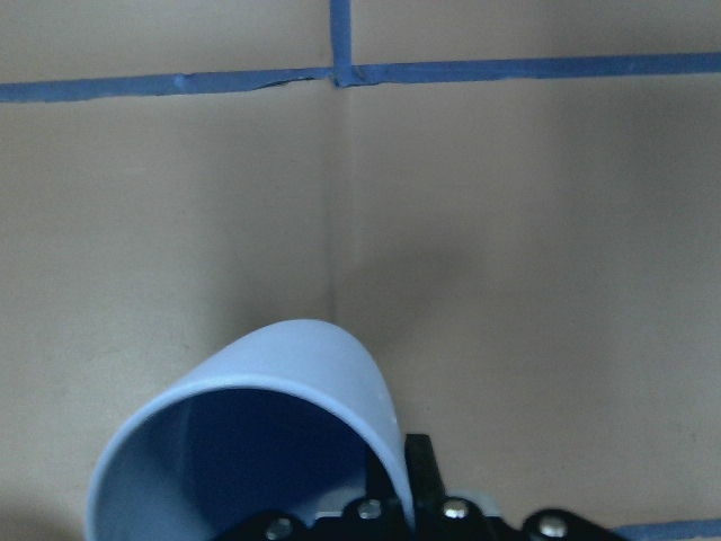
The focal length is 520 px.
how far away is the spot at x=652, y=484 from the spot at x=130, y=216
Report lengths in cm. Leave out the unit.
29.3

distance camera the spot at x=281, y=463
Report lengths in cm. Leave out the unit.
20.5

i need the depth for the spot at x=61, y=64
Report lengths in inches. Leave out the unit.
9.7

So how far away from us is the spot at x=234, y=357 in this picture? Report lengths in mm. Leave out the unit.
154

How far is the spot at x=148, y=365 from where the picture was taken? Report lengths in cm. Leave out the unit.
25.6

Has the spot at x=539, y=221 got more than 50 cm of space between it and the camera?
no

